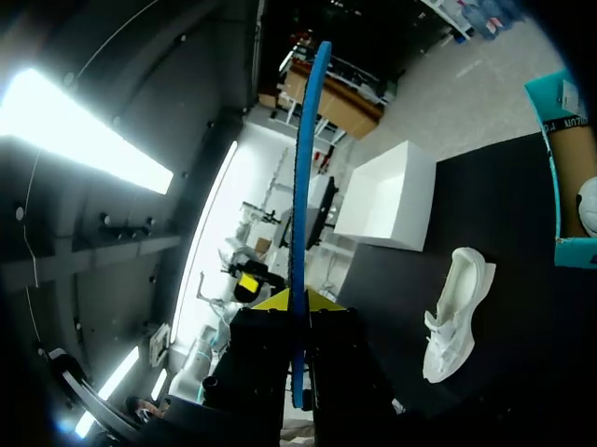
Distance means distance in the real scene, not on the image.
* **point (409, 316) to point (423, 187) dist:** 37 cm
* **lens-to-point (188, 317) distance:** 421 cm
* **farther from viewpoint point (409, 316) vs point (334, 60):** point (334, 60)
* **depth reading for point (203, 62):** 244 cm
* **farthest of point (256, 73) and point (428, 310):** point (256, 73)
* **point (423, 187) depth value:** 49 cm
